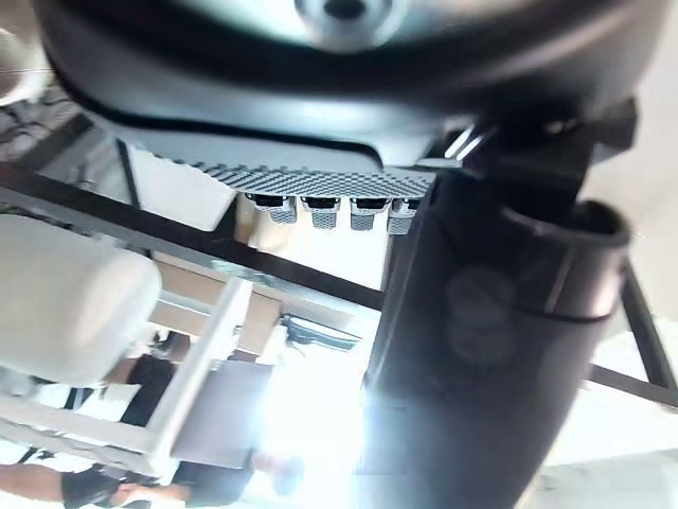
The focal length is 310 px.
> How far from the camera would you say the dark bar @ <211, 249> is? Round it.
~28 cm
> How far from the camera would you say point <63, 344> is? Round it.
~82 cm
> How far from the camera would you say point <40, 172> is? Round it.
~27 cm
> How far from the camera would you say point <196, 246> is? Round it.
~28 cm
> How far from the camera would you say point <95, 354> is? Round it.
~86 cm
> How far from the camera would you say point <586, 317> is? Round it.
~5 cm
